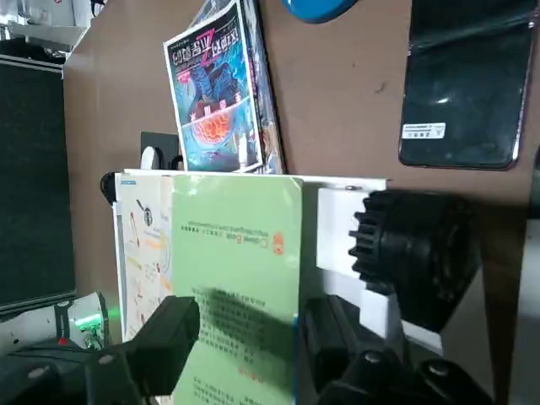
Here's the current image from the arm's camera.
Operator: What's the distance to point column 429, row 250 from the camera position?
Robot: I'd estimate 0.104 m.
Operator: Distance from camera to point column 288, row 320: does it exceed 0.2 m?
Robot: No.
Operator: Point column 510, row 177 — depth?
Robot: 0.197 m, roughly.
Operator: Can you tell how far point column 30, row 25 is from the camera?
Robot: Estimated at 1.304 m.
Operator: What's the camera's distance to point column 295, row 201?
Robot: About 0.148 m.
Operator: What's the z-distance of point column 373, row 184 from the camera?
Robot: Its depth is about 0.141 m.
